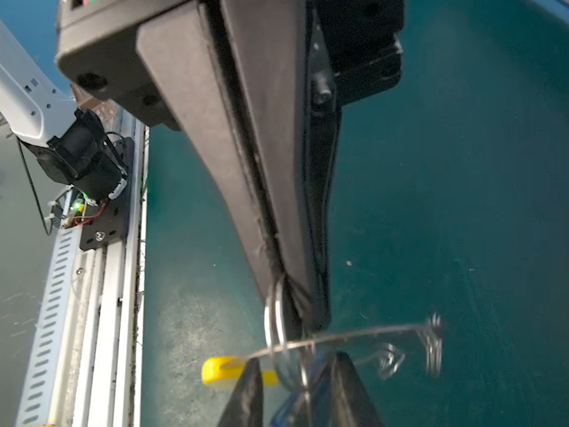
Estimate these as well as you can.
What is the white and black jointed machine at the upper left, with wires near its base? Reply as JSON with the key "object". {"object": "robot arm"}
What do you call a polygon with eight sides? An octagon
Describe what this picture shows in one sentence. A close-up view of black robot gripper jaws holding a thin, shiny wire-like item over a dark green table, with a yellow object nearby and part of a white robot arm at the left.
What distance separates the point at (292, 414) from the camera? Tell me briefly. Approximately 0.077 m.
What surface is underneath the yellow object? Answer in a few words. A dark green tabletop
